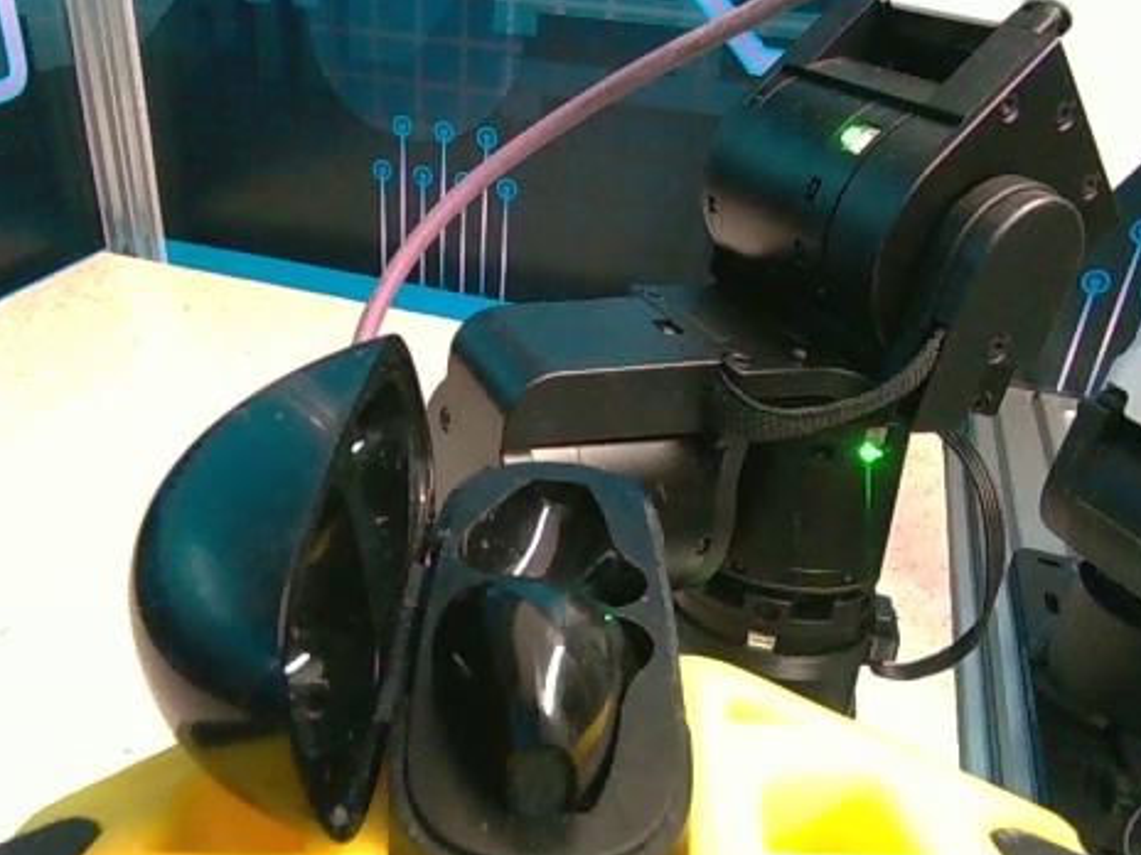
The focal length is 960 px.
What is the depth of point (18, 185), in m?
0.780
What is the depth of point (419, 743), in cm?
6.3
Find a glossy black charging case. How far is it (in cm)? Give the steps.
Pixel: (315, 617)
Edge pixels: (168, 474), (689, 795)
Span in pixels = √((689 − 168)² + (795 − 474)²) = 612 px
Real span ≈ 4.0 cm
Distance from the camera = focal length × real span ÷ span in pixels = 960 × 4.0 ÷ 612 = 6.3 cm
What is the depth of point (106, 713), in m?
0.400
